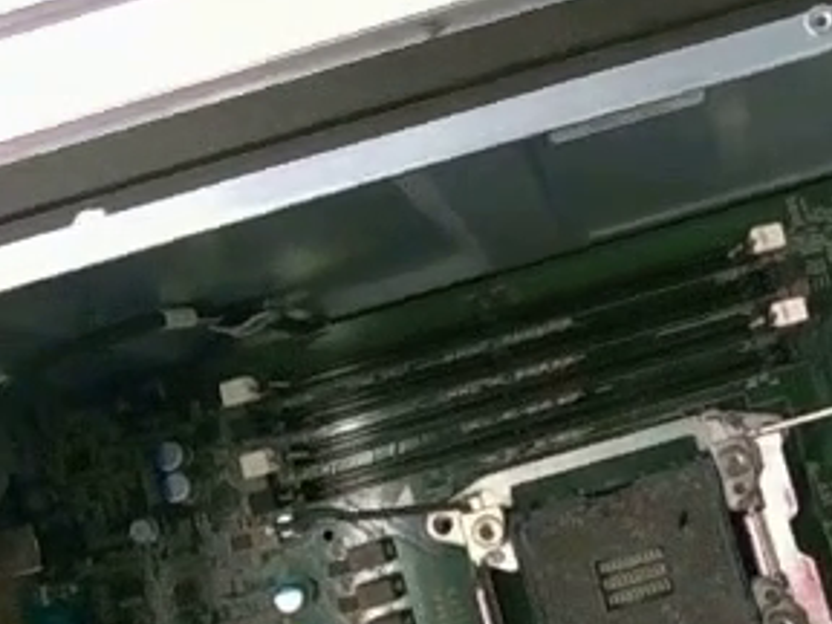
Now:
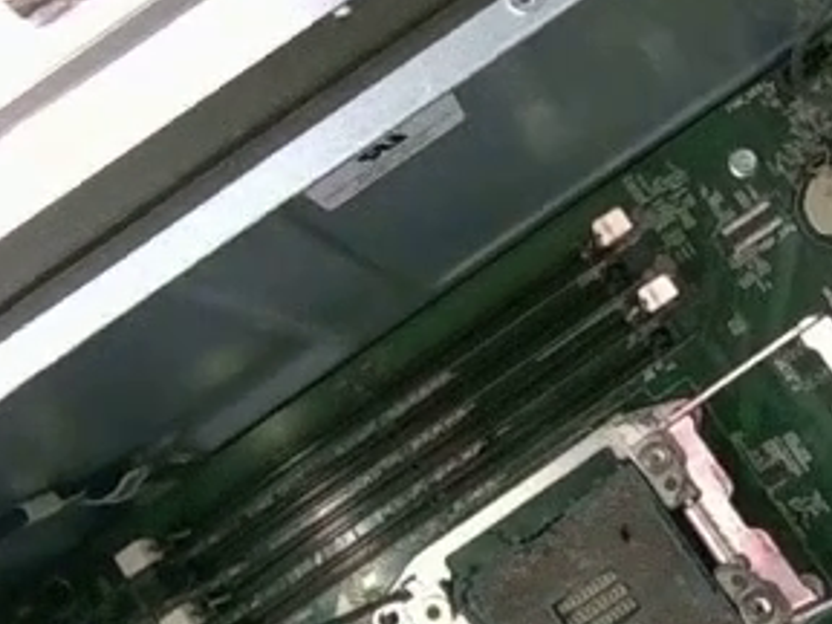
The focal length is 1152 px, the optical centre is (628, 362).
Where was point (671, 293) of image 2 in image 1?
[801, 316]
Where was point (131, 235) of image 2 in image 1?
[410, 113]
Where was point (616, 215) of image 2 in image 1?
[775, 229]
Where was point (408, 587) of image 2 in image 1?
[470, 502]
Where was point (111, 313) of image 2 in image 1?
[369, 175]
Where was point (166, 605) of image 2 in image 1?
[248, 443]
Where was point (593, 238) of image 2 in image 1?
[746, 242]
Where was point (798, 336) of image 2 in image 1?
out of view
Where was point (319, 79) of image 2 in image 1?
[619, 33]
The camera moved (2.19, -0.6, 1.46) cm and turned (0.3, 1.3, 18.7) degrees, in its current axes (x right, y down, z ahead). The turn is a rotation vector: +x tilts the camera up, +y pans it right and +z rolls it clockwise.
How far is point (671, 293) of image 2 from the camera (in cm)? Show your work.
In image 1: (801, 316)
Lens distortion: small
Without the rotation = (801, 316) rotated by (-0.3, -1.3, -18.7) degrees = (752, 273)
Shift in x = 752 - 671 = 81 px
Pixels from centre = 752 - 628 = 124 px
Depth = (focal length * move right - pixels from centre * move ahead) / shift = (1152 * 2.19 - 124 * 1.46) / 81 = (2522.88 - 181.04) / 81 = 2341.84 / 81 = 28.9 cm
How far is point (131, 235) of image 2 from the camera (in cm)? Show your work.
In image 1: (410, 113)
Lens distortion: small
Without the rotation = (410, 113) rotated by (-0.3, -1.3, -18.7) degrees = (316, 205)
Shift in x = 316 - 131 = 185 px
Pixels from centre = 316 - 628 = -312 px
Depth = (focal length * move right - pixels from centre * move ahead) / shift = (1152 * 2.19 - (-312) * 1.46) / 185 = (2522.88 - (-455.52)) / 185 = 2978.4 / 185 = 16.1 cm
